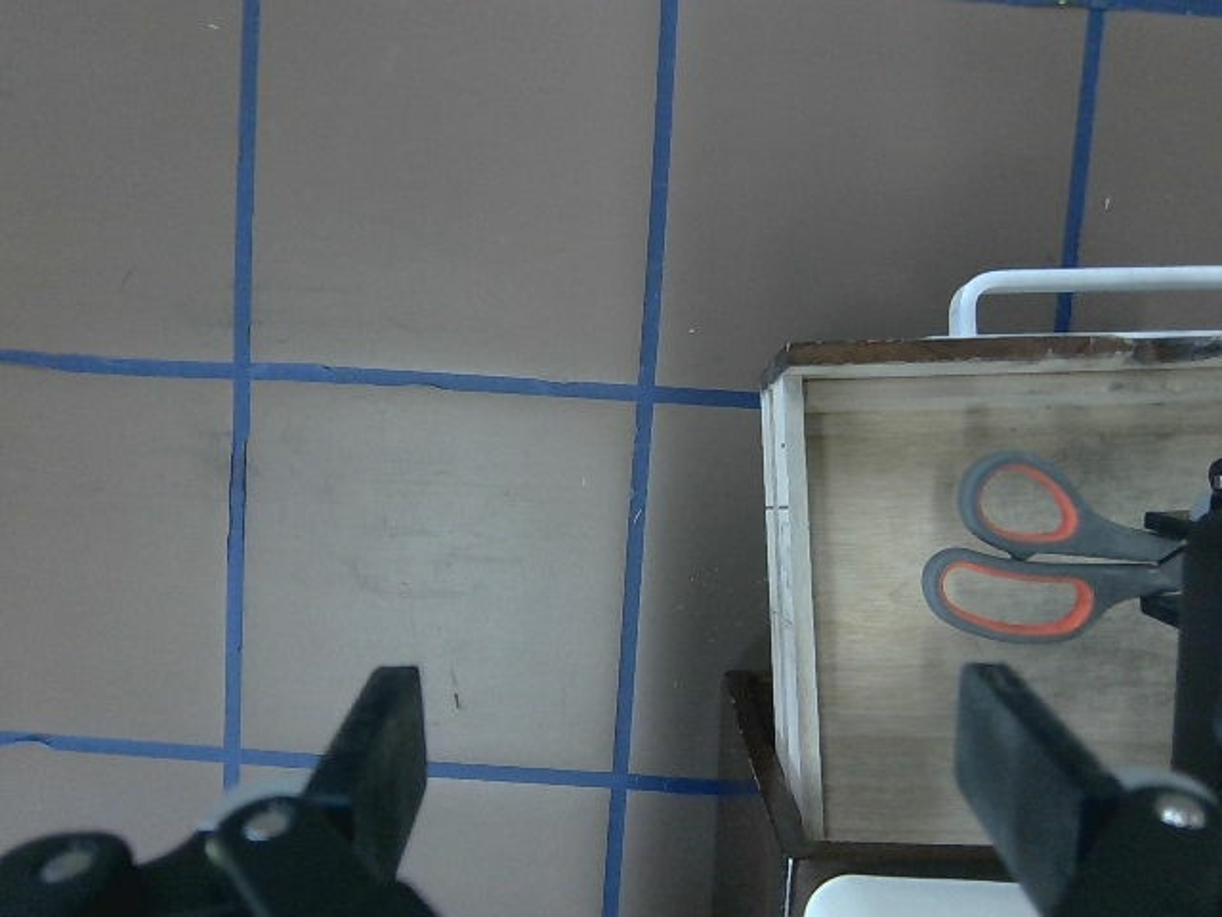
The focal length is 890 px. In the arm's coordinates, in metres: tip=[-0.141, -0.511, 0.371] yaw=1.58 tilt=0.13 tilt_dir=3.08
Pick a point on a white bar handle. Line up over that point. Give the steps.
White bar handle: pixel (1062, 285)
Spot straight below the gripper: (655, 474)
Error right in the picture ≈ 0.177 m
Error up in the picture ≈ 0.093 m
Picture right, in the arm's axes = (cos(yaw), sin(yaw)) = (cos(1.58), sin(1.58)) = (-0.009, 1.000)
Picture up, in the arm's axes = (-sin(yaw), cos(yaw)) = (-1.000, -0.009)
Move = error right * picture right + error up * picture up = 0.177 * (-0.009, 1.000) + 0.093 * (-1.000, -0.009) = (-0.095, 0.176) m
Goal = tip + move = (-0.141, -0.511) + (-0.095, 0.176) = (-0.236, -0.335) m
Distance to move = sqrt((-0.095)^2 + 0.176^2) = 0.200 m
Lined up already (within 0.02 m)? 0.200 >= 0.02, so no
